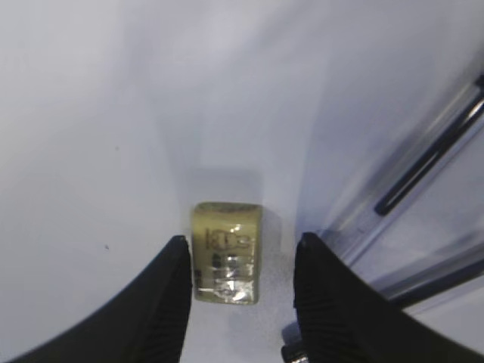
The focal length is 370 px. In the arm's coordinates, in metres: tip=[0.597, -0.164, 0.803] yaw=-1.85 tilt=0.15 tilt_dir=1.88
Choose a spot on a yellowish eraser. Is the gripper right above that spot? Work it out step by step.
Yellowish eraser: pixel (225, 252)
Going straight down, the gripper lands at: (240, 245)
Gap right in the picture ≈ -0.004 m
Gap up in the picture ≈ 0.000 m
Picture right, in the arm's axes = (cos(yaw), sin(yaw)) = (cos(-1.85), sin(-1.85)) = (-0.276, -0.961)
Picture up, in the arm's axes = (-sin(yaw), cos(yaw)) = (0.961, -0.276)
Move = gap right × picture right + gap up × picture up = -0.004 × (-0.276, -0.961) + 0.000 × (0.961, -0.276) = (0.001, 0.004) m
New position = tip + move = (0.597, -0.164) + (0.001, 0.004) = (0.598, -0.160) m
Distance to move = √(0.001² + 0.004²) = 0.004 m
Lined up (within 0.02 m)? 0.004 < 0.02, so yes
